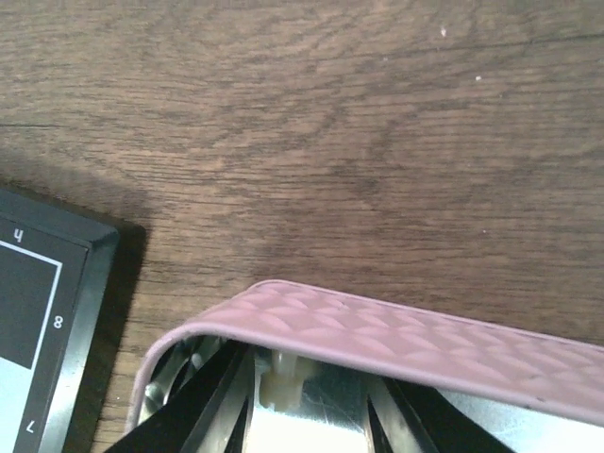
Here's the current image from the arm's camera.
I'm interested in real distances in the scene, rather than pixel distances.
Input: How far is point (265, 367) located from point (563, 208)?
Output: 9.1 cm.
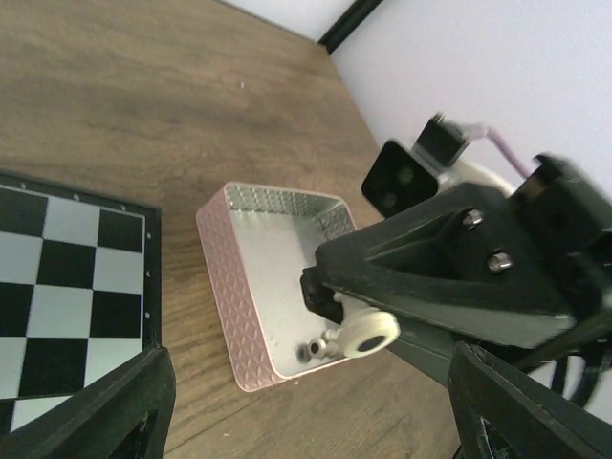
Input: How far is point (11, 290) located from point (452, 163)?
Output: 25.6 cm.
